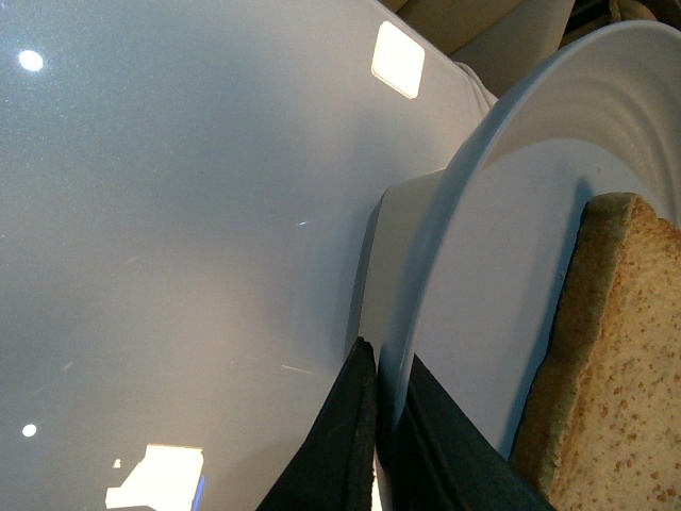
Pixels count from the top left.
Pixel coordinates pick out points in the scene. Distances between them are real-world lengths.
Tell me the distance between the spot at pixel (x=86, y=384) and the spot at pixel (x=132, y=440). Reply in plain English.
Estimated: 5.8 centimeters.
Of the spot at pixel (x=581, y=490) and the spot at pixel (x=258, y=35), which is a longer way from the camera? Reply in plain English.
My answer is the spot at pixel (x=258, y=35).
Compare the spot at pixel (x=316, y=181) with the spot at pixel (x=86, y=384): which one is closer to the camera? Reply in plain English.
The spot at pixel (x=86, y=384) is the nearer one.
Does the spot at pixel (x=132, y=440) appear closer to the camera than the spot at pixel (x=341, y=96) in this picture? (yes/no)
yes
Check: the spot at pixel (x=52, y=46) nearer than 75 centimeters to camera? (yes/no)
yes
